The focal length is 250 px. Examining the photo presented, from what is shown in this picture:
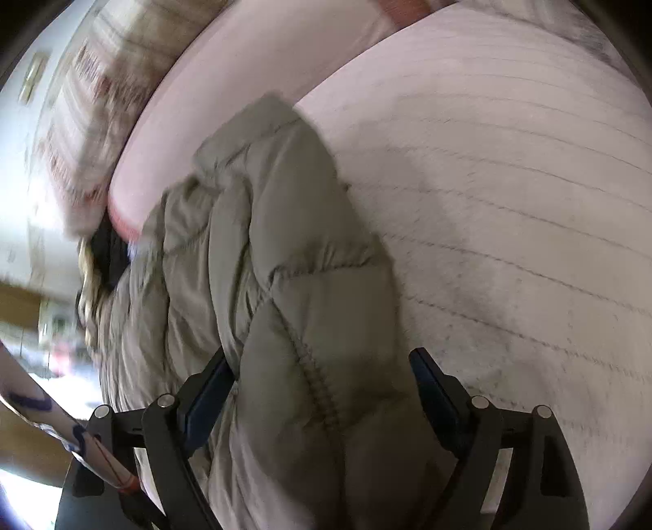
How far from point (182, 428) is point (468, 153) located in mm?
178

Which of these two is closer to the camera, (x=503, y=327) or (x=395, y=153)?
(x=503, y=327)

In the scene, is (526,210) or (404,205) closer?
(526,210)

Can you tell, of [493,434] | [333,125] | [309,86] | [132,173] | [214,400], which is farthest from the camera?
[132,173]

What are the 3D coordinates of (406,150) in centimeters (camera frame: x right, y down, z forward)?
(5.3, -8.2, 13.8)

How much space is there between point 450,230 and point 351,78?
221 mm

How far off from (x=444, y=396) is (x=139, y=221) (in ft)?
1.750

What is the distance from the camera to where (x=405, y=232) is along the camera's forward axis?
126mm

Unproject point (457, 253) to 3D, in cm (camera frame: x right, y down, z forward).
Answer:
(6.3, -1.2, 10.6)

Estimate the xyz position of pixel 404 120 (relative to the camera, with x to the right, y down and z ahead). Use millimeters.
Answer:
(58, -112, 145)

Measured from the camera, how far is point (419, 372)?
3.53 inches

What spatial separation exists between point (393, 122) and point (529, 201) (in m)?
0.111

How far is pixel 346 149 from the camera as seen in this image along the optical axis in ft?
0.567

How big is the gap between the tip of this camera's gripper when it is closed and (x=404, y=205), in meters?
0.090

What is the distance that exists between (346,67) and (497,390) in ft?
1.125

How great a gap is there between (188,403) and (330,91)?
0.992ft

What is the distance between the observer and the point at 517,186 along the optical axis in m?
0.089

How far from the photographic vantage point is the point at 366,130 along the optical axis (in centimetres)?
16.6

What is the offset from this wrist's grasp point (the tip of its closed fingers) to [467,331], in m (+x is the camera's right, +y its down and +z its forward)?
(0.062, -0.014, -0.035)

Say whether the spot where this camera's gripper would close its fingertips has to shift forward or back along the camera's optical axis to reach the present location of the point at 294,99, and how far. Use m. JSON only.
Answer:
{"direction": "forward", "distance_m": 0.156}

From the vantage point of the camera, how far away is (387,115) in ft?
0.511

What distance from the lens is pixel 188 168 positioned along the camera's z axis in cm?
33.4

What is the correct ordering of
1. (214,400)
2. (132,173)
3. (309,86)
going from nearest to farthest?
(214,400)
(309,86)
(132,173)

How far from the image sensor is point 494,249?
0.094 m

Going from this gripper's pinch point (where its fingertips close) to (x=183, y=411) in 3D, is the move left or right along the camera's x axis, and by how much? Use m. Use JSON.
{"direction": "left", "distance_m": 0.045}

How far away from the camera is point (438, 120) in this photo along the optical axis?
127 millimetres

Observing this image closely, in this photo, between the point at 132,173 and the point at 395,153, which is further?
the point at 132,173
